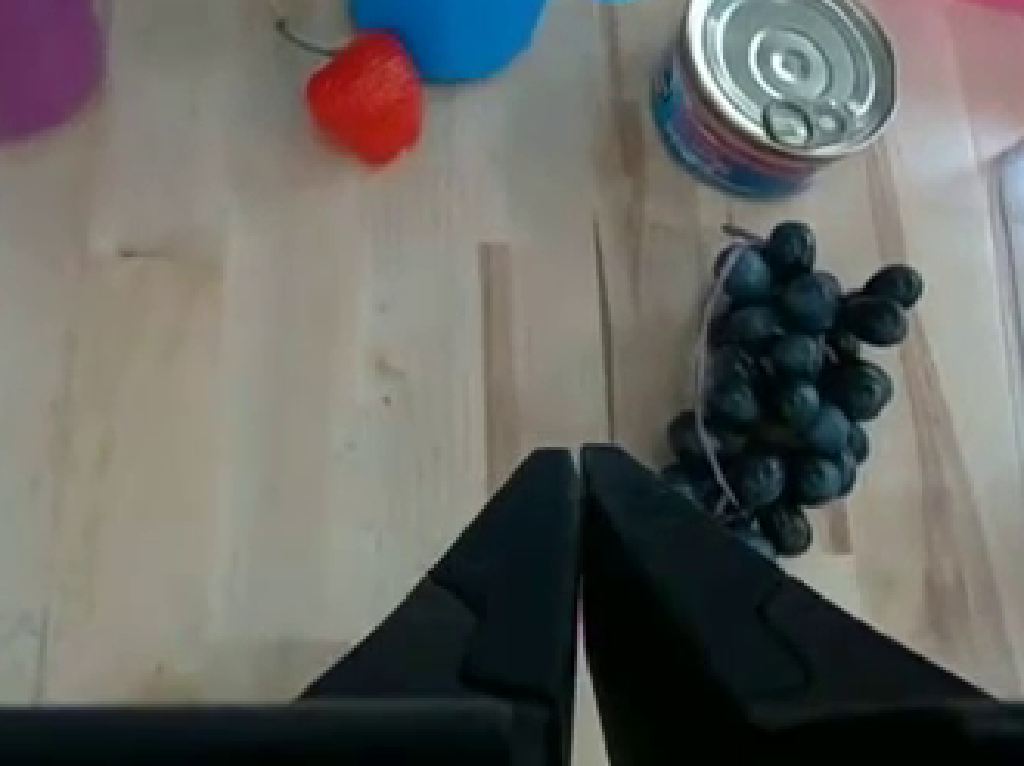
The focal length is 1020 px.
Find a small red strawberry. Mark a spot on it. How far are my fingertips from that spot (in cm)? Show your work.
Where the fingertips would meet: at (596, 504), depth ~ 10.9 cm
Small red strawberry: at (367, 100), depth ~ 33.8 cm
Forward = object depth - fingertip depth = 33.8 - 10.9 = 22.9 cm
Right of the fingertips ~ -5.4 cm
Down from the fingertips ~ -9.6 cm
Straight-line distance = sqrt(forward**2 + right**2 + down**2) = sqrt(22.9**2 + (-5.4)**2 + (-9.6)**2) = 25.4 cm
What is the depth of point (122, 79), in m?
0.350
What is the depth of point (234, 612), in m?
0.302
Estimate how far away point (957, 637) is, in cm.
35.5
